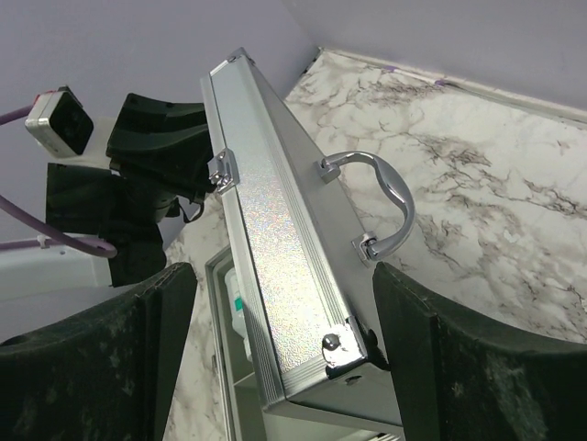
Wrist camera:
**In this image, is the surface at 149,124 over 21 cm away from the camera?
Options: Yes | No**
Yes

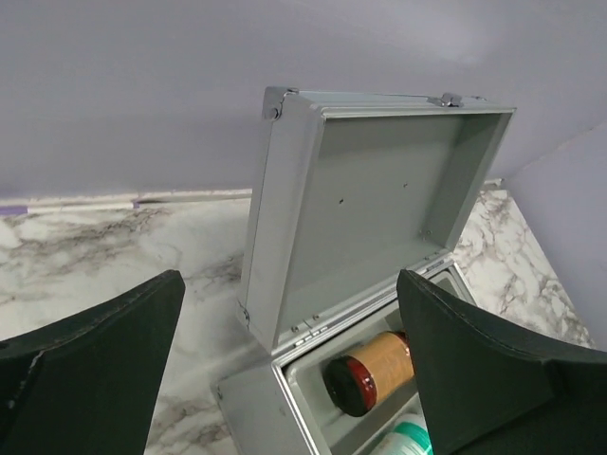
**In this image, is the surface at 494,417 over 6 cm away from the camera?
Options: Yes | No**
Yes

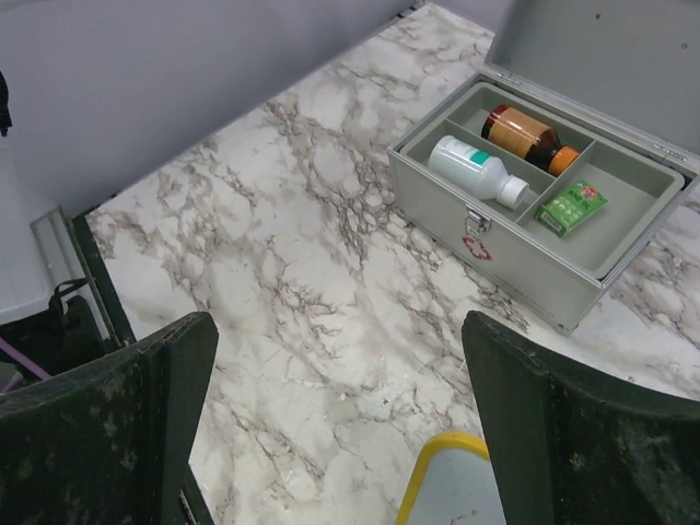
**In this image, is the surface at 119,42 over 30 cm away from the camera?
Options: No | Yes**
Yes

